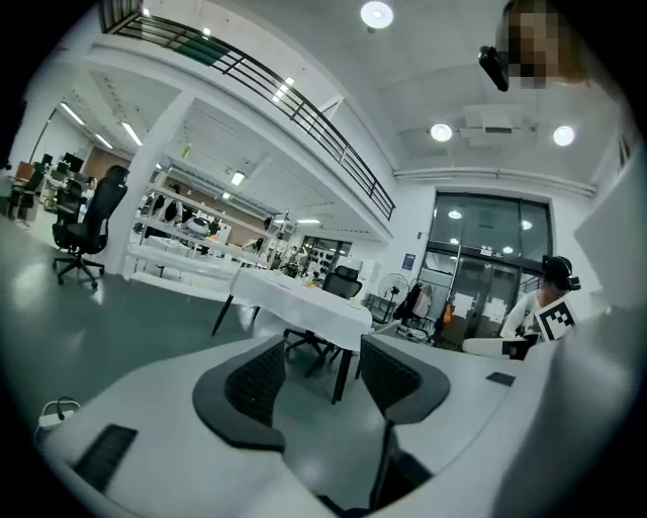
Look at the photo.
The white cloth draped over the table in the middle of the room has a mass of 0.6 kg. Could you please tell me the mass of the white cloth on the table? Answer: It is 0.6 kg.
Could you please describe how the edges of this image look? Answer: The corners are dark and the view is strongly curved, as with a fisheye lens.
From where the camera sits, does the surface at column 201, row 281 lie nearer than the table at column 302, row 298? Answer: no
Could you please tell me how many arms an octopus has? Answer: An octopus has eight arms.
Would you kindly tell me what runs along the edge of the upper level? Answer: A dark metal railing runs along the edge of the upper level.
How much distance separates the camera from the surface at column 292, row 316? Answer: 3.4 feet
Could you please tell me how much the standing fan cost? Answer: The photo can't show that.
